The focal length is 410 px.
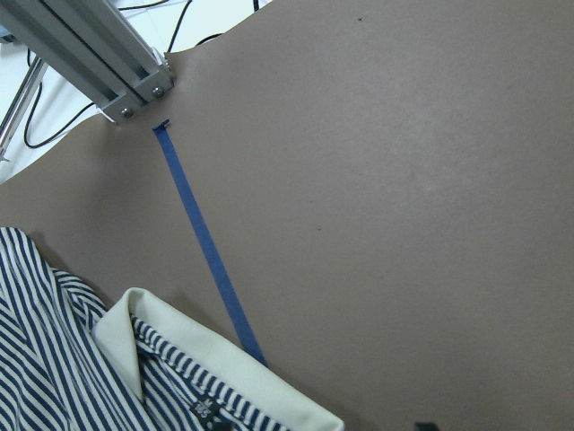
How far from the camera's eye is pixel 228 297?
276 mm

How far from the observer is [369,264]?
253 millimetres

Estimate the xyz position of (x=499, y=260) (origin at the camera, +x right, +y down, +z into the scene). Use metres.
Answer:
(0.117, 0.026, 0.230)

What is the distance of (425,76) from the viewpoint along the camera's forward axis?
290mm

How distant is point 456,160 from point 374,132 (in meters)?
0.058

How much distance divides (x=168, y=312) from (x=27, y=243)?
6.20 inches

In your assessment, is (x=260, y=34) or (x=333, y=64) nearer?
(x=333, y=64)

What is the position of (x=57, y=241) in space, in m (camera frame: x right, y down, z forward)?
(-0.191, 0.022, 0.344)

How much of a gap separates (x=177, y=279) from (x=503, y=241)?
211 millimetres

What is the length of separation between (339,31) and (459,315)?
23.2 centimetres

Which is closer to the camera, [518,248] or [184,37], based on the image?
[518,248]

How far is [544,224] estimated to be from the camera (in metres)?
0.229

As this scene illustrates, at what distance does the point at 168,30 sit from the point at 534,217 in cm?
53.1

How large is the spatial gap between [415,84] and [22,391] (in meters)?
0.351

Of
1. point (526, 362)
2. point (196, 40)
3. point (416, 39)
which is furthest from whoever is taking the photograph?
point (196, 40)

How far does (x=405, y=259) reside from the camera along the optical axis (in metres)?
0.247

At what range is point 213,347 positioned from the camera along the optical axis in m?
0.256

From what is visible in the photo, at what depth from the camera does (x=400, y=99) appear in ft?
0.950

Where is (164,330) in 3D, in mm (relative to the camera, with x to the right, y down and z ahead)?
(-81, 76, 271)

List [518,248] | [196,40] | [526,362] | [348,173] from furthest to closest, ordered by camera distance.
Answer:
[196,40] → [348,173] → [518,248] → [526,362]

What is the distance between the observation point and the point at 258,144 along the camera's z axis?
0.314m

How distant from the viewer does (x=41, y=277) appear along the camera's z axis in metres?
0.322

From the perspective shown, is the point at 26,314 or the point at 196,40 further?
the point at 196,40
